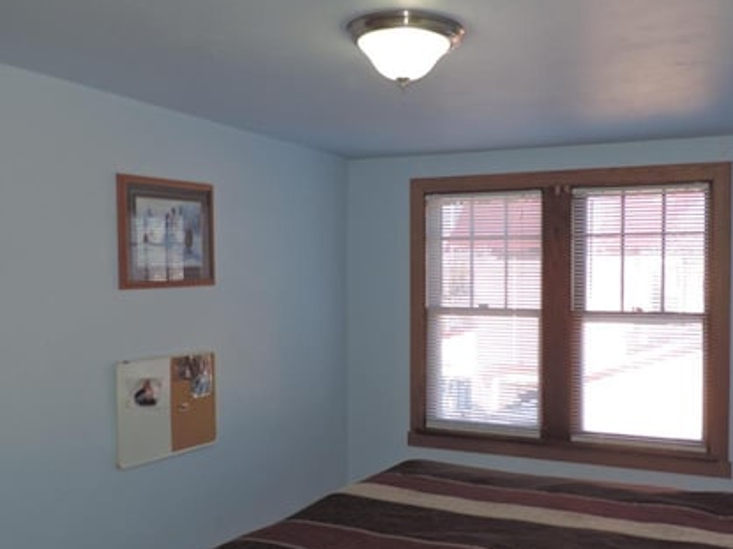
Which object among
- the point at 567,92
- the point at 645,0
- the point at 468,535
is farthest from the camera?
the point at 567,92

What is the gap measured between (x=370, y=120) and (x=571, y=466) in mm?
2209

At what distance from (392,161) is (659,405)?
2150 millimetres

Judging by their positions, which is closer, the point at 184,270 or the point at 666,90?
the point at 666,90

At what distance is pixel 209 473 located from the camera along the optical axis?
383 cm

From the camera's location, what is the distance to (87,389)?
126 inches

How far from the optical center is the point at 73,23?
7.76 ft

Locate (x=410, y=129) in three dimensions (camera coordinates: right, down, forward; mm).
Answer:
(227, -729, 3911)

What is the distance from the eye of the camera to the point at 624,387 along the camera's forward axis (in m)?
4.16

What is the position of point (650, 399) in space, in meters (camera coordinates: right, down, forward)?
(1.55, 0.69, 4.09)

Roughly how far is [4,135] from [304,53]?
46.1 inches

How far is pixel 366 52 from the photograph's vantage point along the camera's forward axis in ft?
7.47

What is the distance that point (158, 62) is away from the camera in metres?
2.79

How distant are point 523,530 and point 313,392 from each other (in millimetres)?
2246

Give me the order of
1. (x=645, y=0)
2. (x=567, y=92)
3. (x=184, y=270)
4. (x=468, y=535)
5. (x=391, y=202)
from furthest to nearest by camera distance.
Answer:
1. (x=391, y=202)
2. (x=184, y=270)
3. (x=567, y=92)
4. (x=468, y=535)
5. (x=645, y=0)

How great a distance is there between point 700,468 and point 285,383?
230 centimetres

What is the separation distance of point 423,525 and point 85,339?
1565mm

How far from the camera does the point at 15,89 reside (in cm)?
295

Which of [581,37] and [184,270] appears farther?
[184,270]

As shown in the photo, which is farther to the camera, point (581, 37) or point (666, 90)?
point (666, 90)

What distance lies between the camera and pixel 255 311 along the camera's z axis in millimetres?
4155

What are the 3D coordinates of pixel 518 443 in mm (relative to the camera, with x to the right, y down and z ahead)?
(886, 988, 4401)

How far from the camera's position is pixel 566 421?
4.28m
